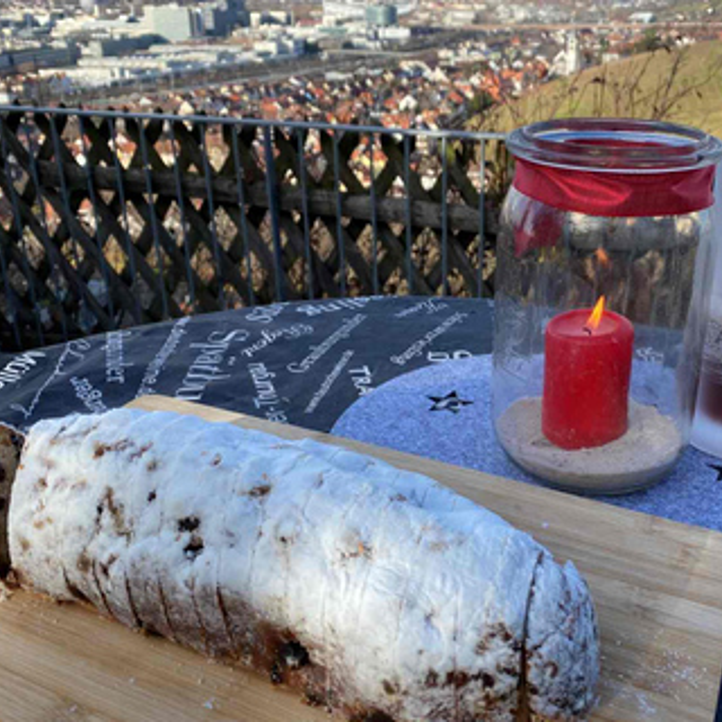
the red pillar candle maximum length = 91 mm
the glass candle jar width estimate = 130 mm
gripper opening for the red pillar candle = 52 mm
